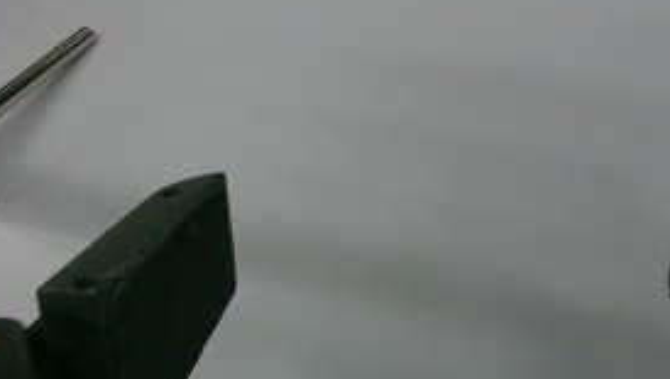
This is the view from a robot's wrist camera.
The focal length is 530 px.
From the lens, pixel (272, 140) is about 6.4 inches away.
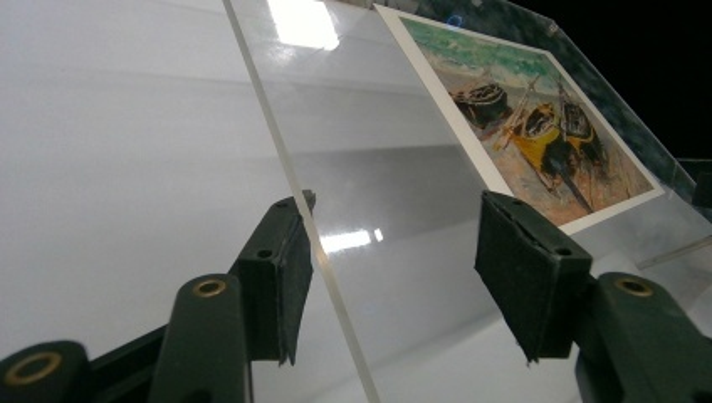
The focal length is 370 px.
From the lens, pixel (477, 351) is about 6.9 inches away.
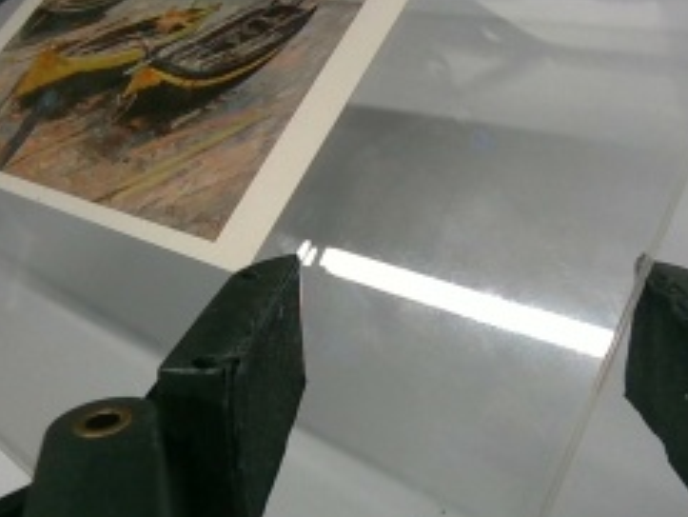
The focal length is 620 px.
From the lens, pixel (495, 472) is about 5.9 inches away.
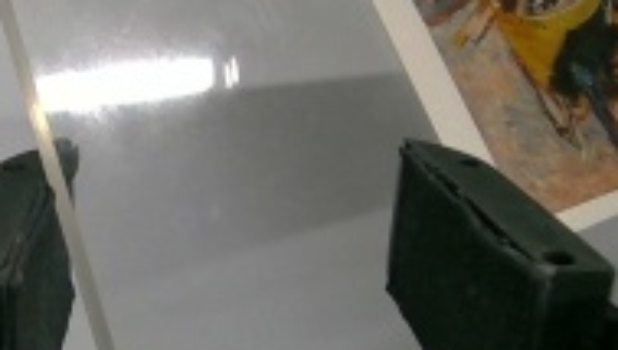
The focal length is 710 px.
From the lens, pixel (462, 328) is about 3.4 inches away.
